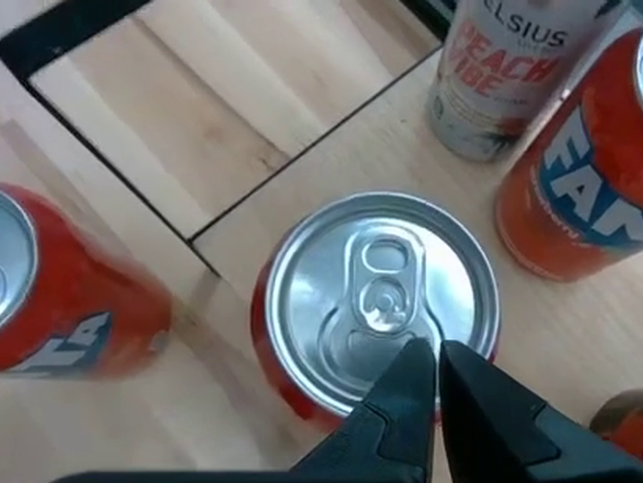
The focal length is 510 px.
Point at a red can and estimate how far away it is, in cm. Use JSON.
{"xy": [29, 306], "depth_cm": 15.5}
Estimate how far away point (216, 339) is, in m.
0.274
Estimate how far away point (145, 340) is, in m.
0.238
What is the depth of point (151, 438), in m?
0.260
